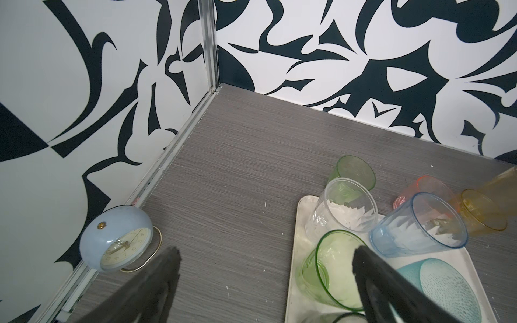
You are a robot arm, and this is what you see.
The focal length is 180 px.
What's the distance from my viewpoint to the pale blue alarm clock located at (x=117, y=243)? (Unit: cm) Round it. 26 cm or so.
need to line the fingers up with the pale blue alarm clock located at (x=117, y=243), which way, left or right? Left for the pale blue alarm clock located at (x=117, y=243).
